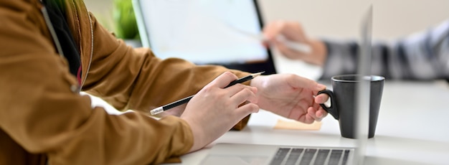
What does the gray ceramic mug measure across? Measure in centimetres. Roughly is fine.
My estimate is 10cm.
